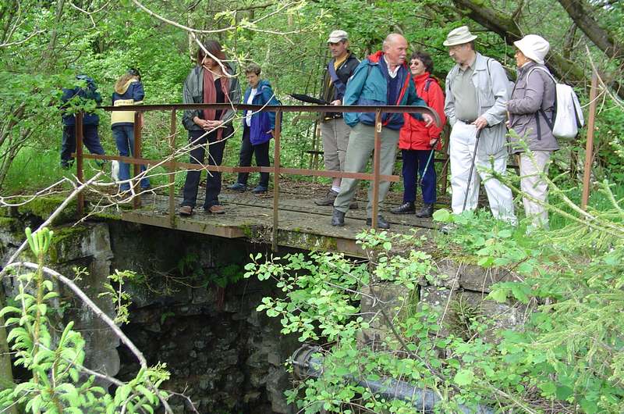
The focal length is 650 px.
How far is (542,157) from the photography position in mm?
5441

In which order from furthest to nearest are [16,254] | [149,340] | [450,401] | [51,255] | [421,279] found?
[149,340] → [51,255] → [421,279] → [450,401] → [16,254]

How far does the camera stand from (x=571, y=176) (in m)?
7.59

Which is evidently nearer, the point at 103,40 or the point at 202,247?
the point at 202,247

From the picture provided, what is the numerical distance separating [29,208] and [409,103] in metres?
4.50

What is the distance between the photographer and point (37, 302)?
221cm

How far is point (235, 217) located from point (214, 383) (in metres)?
2.91

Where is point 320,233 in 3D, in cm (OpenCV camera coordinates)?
(7, 24, 592)

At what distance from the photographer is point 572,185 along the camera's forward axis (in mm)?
7277

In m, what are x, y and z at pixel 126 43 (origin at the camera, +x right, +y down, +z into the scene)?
(-4.44, -3.91, 15.62)

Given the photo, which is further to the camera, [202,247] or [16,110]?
[202,247]

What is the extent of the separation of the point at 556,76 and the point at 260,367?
17.4 ft

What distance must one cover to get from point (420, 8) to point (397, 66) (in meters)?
3.44

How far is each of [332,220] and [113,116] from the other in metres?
4.03

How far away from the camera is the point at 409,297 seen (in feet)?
16.5

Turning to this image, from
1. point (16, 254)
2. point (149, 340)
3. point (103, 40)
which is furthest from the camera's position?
point (103, 40)

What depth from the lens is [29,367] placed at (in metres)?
2.15

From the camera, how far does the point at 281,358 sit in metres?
8.48

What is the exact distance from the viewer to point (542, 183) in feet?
18.5

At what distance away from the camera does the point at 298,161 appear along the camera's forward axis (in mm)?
12219

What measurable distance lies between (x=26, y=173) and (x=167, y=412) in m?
7.84

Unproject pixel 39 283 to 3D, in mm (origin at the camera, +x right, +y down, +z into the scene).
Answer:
(-915, 258, 2189)
